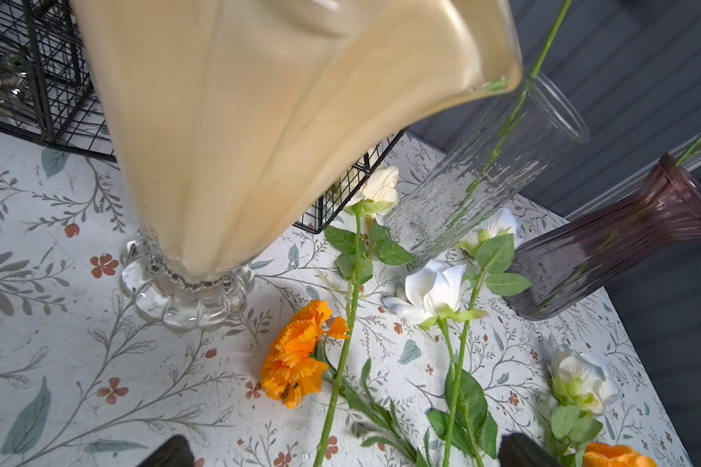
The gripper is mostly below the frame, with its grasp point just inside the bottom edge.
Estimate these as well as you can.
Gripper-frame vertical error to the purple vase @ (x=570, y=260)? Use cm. down by 8.2
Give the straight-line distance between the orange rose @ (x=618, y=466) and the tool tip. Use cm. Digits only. 40.5
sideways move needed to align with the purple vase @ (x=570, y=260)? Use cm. right by 28.2
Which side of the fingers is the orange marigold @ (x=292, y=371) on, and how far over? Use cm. left by 3.4
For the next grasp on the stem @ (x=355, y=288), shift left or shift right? right
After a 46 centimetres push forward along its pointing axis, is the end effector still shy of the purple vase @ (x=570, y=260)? No.
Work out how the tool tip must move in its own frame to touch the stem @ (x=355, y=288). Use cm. right by 1.1, down by 5.7 and forward by 18.8
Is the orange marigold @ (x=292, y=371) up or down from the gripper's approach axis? down
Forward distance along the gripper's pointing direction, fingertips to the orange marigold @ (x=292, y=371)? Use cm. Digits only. 9.7
